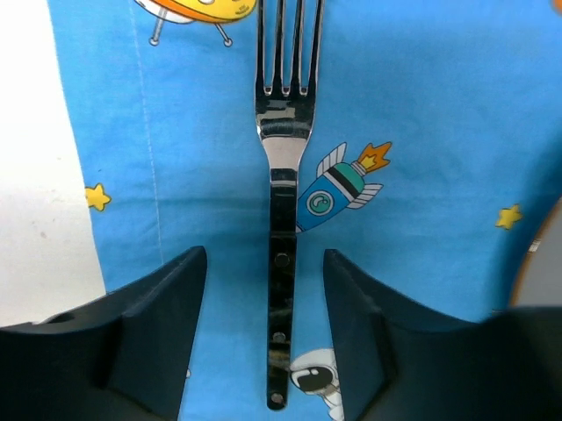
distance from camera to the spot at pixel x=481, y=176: 5.9 inches.
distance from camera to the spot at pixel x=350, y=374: 3.8 inches.
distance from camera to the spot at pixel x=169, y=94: 5.2 inches.
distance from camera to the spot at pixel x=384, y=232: 6.2 inches.
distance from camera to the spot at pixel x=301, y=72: 5.1 inches.
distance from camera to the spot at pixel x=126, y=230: 6.0 inches.
